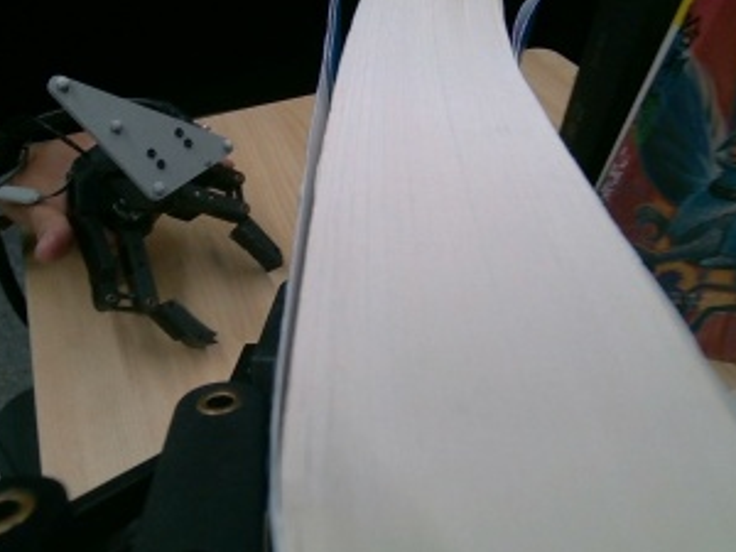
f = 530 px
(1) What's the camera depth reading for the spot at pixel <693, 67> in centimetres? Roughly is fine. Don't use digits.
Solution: Twenty-one centimetres.
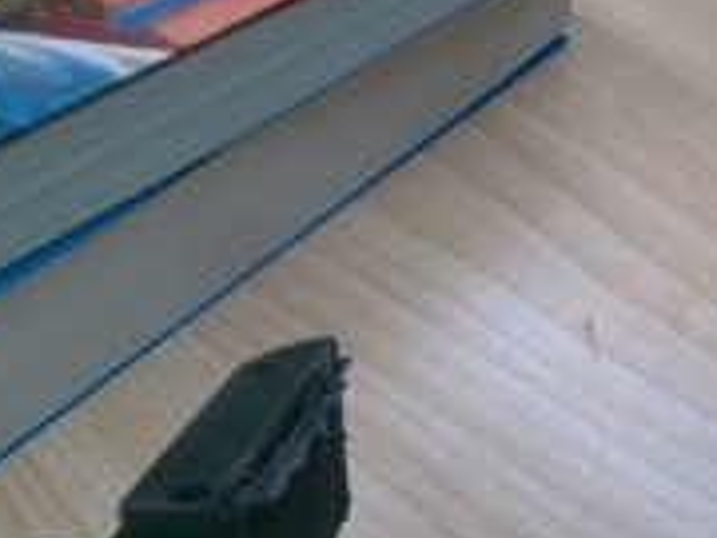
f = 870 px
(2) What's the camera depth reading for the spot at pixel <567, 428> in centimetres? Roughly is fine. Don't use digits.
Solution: Fifteen centimetres.
